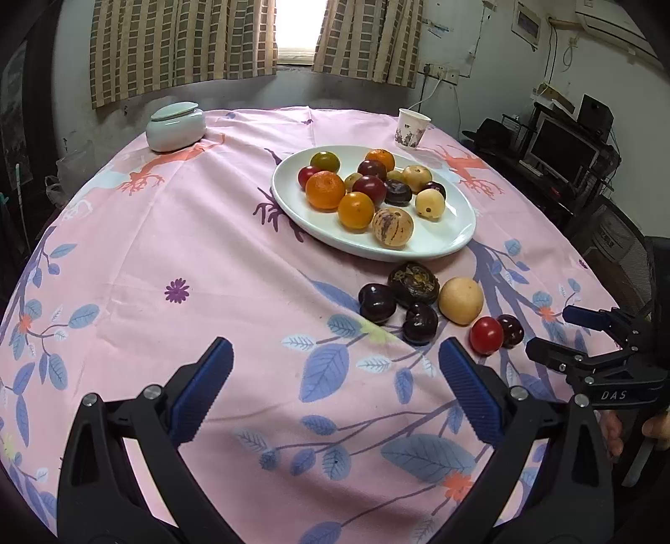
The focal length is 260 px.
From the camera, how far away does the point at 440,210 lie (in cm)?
29.7

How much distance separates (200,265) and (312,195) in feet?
0.461

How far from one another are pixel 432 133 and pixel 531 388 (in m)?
0.680

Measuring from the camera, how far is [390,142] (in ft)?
1.724

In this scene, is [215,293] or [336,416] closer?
[336,416]

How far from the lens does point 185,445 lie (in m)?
0.112

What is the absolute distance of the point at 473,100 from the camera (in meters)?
1.083

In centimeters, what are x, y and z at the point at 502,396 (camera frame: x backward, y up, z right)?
(-6.3, -4.3, 5.5)

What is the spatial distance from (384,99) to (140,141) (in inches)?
42.58

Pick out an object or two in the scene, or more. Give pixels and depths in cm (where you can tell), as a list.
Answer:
- pale green lidded jar [176, 126]: 38.1 cm
- paper cup [413, 128]: 46.8 cm
- dark red plum [511, 331]: 18.2 cm
- white oval plate [423, 250]
- round yellow fruit [461, 300]: 19.8 cm
- dark wrinkled fruit [413, 285]: 20.8 cm

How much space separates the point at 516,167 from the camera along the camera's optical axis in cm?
90.6

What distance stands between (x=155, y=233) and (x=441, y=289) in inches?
12.11

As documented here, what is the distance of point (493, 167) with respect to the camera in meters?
1.044

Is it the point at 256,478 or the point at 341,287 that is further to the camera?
the point at 341,287

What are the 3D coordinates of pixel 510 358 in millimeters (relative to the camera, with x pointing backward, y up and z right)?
(-187, -86, 163)

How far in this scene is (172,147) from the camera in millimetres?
404

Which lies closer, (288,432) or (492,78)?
(288,432)

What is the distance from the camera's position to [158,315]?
0.176 metres
